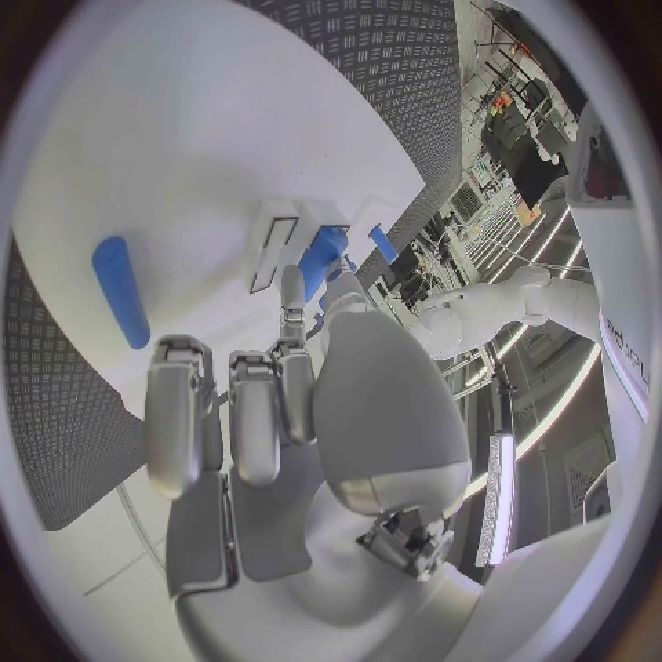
### Which one is closer to the lens, the surface at (273, 127) or the surface at (215, 239), in this image? Reply in plain English.
That's the surface at (273, 127).

### Which one is closer to the lens, the surface at (411, 135) or the surface at (377, 128), in this image? Reply in plain English.
That's the surface at (377, 128).

### How far back from the lens is the surface at (195, 226) (m)? A rough figure will do. Reply in plain English.
0.07m, roughly.

### Next, the distance between the surface at (195, 226) and the surface at (411, 135). In m, please. A rough figure will do. Reply in plain English.
About 0.18m apart.

